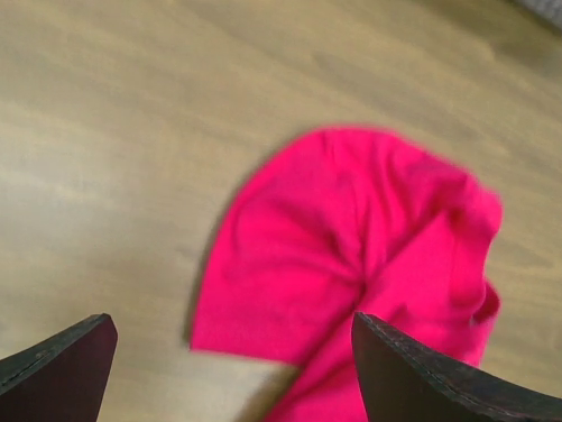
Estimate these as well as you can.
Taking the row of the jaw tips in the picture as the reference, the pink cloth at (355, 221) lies above it.
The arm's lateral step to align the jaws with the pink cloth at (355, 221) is 7.7 centimeters to the right.
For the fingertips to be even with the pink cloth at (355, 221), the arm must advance 13.3 centimeters.
